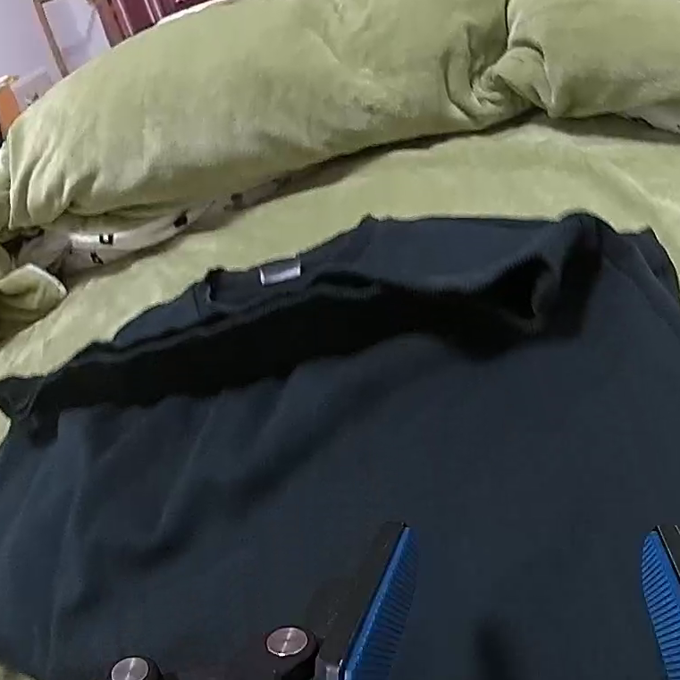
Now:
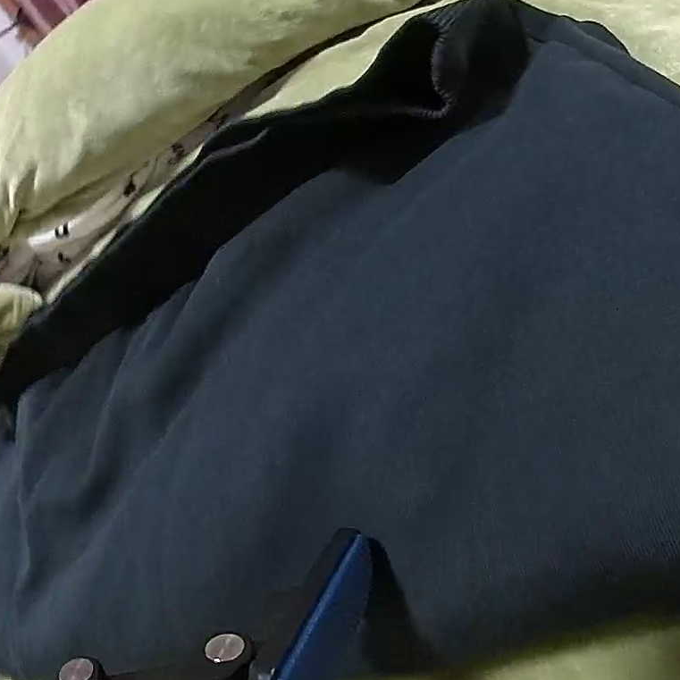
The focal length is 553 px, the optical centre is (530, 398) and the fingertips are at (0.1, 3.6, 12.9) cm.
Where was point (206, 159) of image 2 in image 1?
[314, 289]
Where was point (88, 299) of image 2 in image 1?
[162, 363]
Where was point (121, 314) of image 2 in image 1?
[190, 383]
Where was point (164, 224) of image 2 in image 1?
[261, 331]
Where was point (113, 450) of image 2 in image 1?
[186, 520]
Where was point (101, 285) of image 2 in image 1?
[178, 356]
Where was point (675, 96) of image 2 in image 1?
out of view
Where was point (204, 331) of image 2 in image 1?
[292, 447]
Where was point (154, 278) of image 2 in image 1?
[242, 366]
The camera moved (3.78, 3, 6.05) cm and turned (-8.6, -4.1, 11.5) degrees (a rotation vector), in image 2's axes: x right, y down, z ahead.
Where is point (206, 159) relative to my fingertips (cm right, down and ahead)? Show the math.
Match in image 1: (314, 289)
Lens distortion: too large to triangulate
Estimated depth ≈ 17.8 cm
Right of the camera ≈ -13.0 cm
Down from the camera ≈ -9.6 cm
From the fingertips = (right, down, depth) - fingertips = (-13.0, -9.6, 17.8) - (0.1, 3.6, 12.9) = (-13.1, -13.2, 4.9) cm
Between the fingers? no
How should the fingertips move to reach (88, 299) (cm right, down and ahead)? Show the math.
Match in image 1: (162, 363)
Lens distortion: too large to triangulate
Estimated depth ≈ 20.8 cm
Right of the camera ≈ -22.3 cm
Down from the camera ≈ -5.0 cm
From the fingertips = (right, down, depth) - fingertips = (-22.3, -5.0, 20.8) - (0.1, 3.6, 12.9) = (-22.4, -8.6, 7.9) cm
Between the fingers? no
